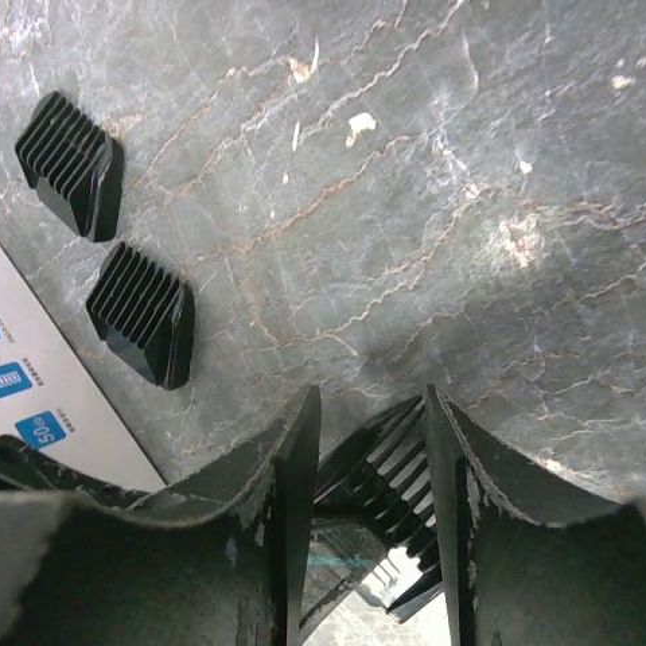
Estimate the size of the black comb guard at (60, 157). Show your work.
Actual size ≈ 4.9 cm
Edges: (26, 128), (119, 206)
Apparent size = √((119 − 26)² + (206 − 128)²) = 121 px
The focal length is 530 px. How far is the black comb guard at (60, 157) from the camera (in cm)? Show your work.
Depth = focal length × actual size / apparent size = 530 × 4.9 / 121 = 21.5 cm
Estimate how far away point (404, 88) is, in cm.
13.1
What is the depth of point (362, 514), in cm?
14.3
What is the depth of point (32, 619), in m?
0.031
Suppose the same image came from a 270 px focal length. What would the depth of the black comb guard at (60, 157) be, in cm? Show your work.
Depth = focal length × actual size / apparent size = 270 × 4.9 / 121 = 10.9 cm
